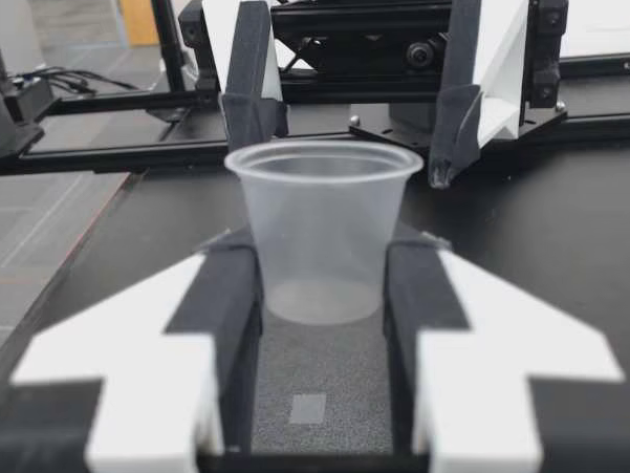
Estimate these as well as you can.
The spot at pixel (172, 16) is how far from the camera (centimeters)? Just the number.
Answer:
79.4
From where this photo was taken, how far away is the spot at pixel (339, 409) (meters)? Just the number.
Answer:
0.364
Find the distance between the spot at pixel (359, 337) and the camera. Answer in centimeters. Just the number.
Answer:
41.6
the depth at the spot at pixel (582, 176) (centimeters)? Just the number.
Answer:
56.8
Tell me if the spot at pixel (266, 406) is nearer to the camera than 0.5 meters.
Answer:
Yep.
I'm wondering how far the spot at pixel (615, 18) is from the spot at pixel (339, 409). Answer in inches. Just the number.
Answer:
28.9
